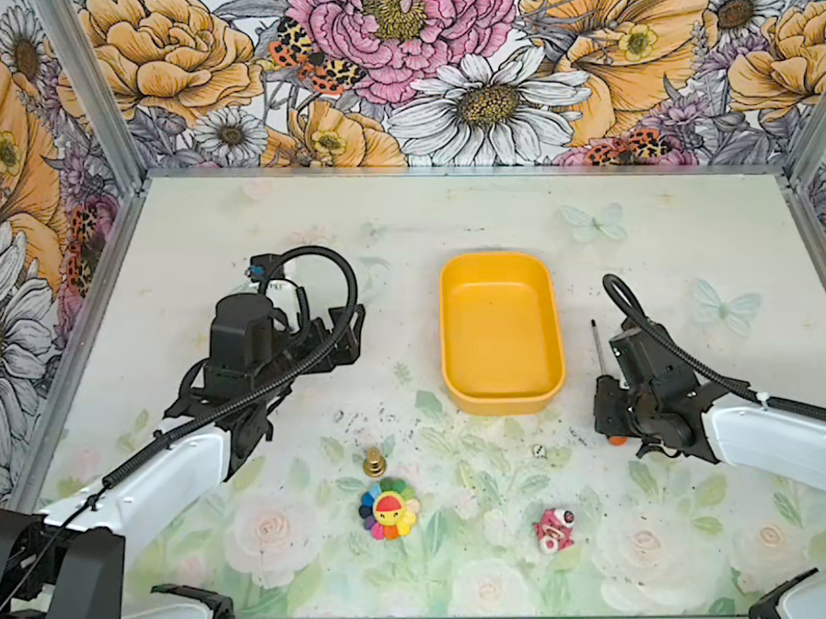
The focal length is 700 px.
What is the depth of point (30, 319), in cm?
97.5
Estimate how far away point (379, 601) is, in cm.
80.2
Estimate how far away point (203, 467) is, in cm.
59.3
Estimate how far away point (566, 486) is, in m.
0.888
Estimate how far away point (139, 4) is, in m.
1.027
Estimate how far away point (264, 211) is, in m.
1.188
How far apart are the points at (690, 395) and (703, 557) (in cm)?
27.4
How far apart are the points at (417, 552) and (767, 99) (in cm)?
90.3
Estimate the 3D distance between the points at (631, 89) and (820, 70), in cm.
30.2
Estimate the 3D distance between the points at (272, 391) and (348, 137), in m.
0.600
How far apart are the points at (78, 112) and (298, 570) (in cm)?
77.2
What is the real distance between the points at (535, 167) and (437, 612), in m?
0.764
